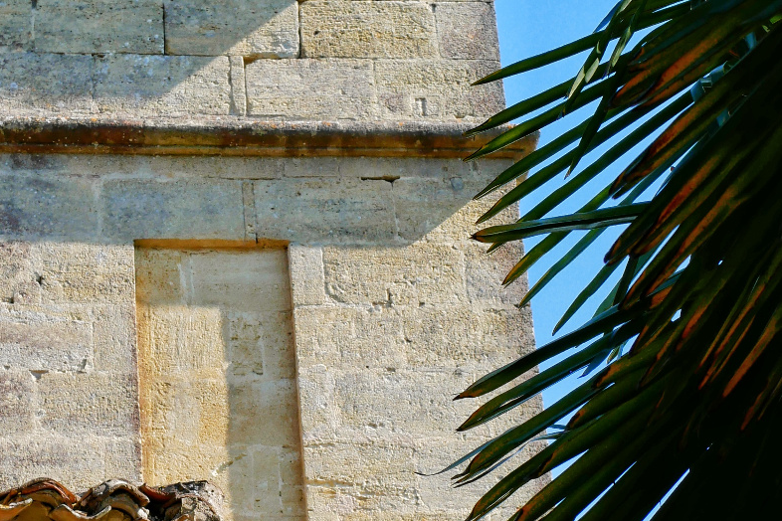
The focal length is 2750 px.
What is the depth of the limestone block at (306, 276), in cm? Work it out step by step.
Opposite edges: (305, 245), (310, 305)
True size ≈ 26.2 cm
Size in pixels = √((310 - 305)² + (305 - 245)²) = 60 px
Distance from the camera = focal length · true size / size in pixels = 2750 · 26.2 / 60 = 1200.8 cm
